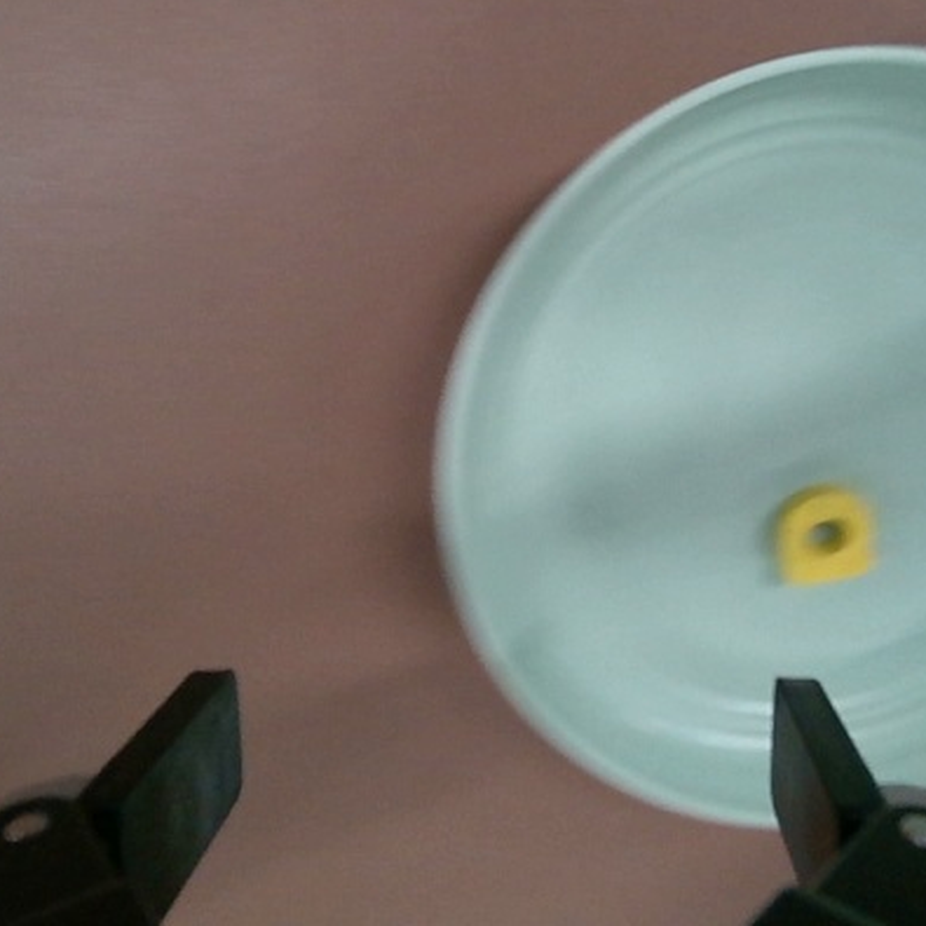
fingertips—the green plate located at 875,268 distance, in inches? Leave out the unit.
6
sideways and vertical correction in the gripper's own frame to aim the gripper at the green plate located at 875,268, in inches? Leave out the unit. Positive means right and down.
[3, -3]
